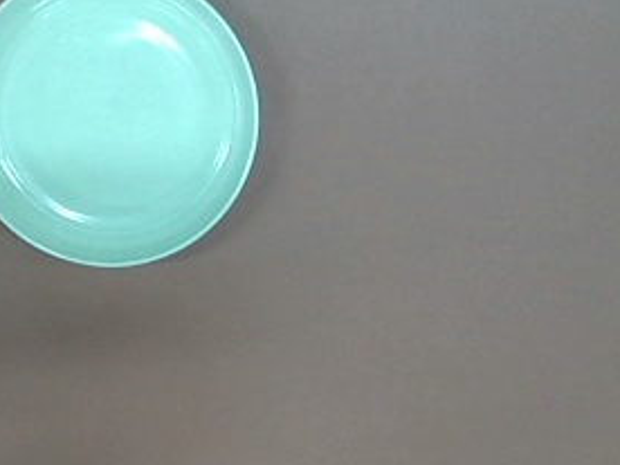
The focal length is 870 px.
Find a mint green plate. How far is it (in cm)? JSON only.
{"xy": [108, 108], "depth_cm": 59.0}
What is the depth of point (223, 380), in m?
0.639
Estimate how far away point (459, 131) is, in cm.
59.3
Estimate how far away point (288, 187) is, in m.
0.605
